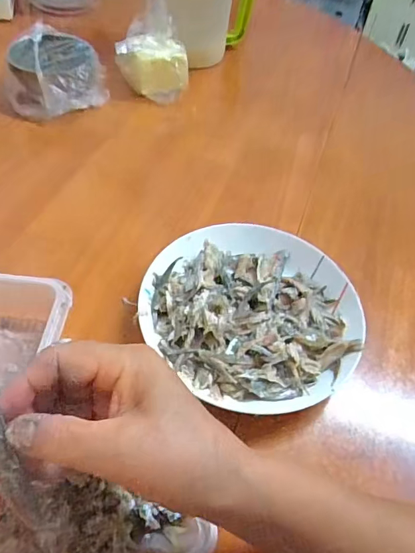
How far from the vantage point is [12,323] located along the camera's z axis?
0.397 metres

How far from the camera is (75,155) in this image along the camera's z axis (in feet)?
1.919

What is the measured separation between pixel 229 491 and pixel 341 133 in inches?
23.58

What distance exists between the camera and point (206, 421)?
0.222m

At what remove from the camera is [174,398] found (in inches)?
8.71

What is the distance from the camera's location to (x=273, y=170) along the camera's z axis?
1.965 ft

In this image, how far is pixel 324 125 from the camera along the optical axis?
2.294 feet

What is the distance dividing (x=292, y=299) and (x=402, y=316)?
12.2cm

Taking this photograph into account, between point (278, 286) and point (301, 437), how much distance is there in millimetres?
145

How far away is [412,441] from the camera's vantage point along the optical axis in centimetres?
36.0

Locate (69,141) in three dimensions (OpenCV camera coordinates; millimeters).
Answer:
(-194, -189, 603)

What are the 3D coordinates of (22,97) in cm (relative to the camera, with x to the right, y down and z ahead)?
(-26.5, -25.5, 61.5)

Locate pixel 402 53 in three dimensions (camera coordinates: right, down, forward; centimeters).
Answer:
(110.5, -126.3, 243.9)

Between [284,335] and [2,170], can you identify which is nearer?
[284,335]

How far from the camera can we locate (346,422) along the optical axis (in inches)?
14.42

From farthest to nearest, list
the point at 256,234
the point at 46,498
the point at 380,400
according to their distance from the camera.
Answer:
the point at 256,234 > the point at 380,400 > the point at 46,498

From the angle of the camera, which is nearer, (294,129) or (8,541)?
(8,541)

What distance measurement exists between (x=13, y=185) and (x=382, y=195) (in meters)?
0.473

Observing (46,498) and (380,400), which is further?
(380,400)

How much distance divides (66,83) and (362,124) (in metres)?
0.460

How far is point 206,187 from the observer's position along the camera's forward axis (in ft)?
1.844

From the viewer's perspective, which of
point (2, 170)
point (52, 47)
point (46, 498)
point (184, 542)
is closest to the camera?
point (46, 498)

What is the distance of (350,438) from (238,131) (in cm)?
46.8
